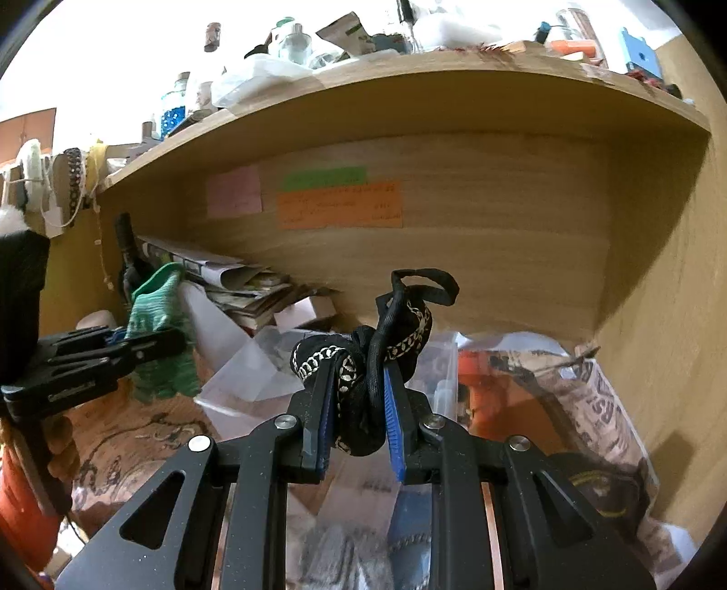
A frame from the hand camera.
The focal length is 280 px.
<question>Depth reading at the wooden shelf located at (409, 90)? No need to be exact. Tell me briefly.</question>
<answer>Looking through the camera, the wooden shelf located at (409, 90) is about 157 millimeters away.</answer>
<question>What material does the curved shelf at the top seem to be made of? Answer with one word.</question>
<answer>Wood</answer>
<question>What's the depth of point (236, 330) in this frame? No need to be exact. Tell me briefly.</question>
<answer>From where the picture was taken, point (236, 330) is about 387 millimeters away.</answer>
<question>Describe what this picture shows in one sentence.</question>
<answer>A black gripper holds a bunched-up dark cloth with a chain pattern over a cluttered work area, with a second gripper holding a green glove-like item on the left.</answer>
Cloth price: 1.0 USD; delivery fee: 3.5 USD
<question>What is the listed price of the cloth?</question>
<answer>The cloth is listed at 1.0 USD.</answer>
